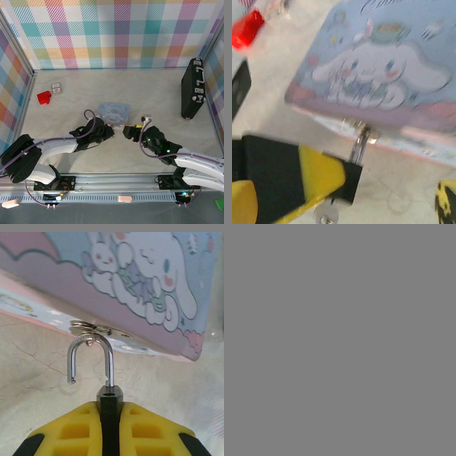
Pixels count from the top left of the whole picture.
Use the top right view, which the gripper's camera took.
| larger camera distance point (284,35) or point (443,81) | point (284,35) |
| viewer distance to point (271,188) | 6.1 inches |
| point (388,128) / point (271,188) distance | 3.1 inches |
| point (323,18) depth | 17.4 inches |
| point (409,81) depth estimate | 6.9 inches |
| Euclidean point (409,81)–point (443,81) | 0.9 inches |
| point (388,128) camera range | 6.9 inches |
